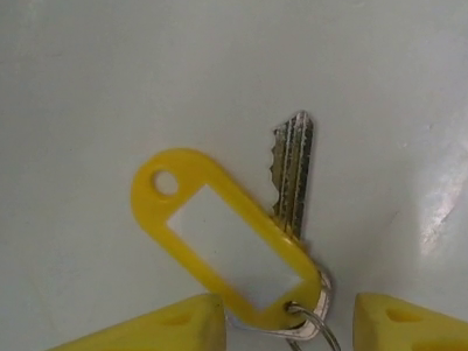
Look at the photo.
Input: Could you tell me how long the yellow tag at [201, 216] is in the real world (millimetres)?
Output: 43 millimetres
